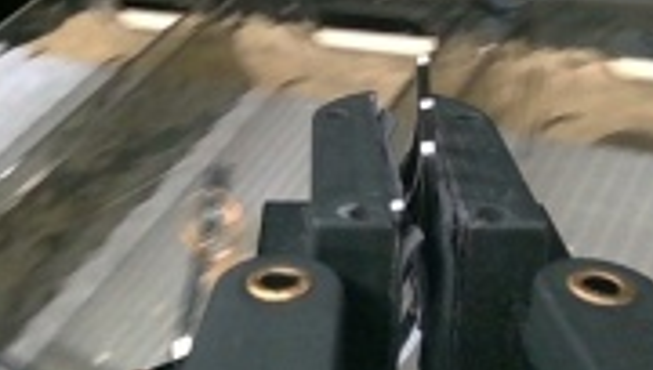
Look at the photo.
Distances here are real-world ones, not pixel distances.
1. How far is it from the point at (564, 360) over to the point at (197, 161)?
16.3 inches
2. Camera distance of the point at (564, 360)?
2.6 inches
3. Does the camera see the point at (469, 215) from a shorter distance than the point at (636, 259)? Reply YES or NO.
YES
4. Given 30 inches, is the point at (197, 161) nearer the camera than that? Reply YES or NO.
YES
5. Guess how far the point at (397, 74) is from the lens.
17.9 inches
6. Could you figure out which of the point at (132, 48) and the point at (317, 12) is farther away?
the point at (132, 48)
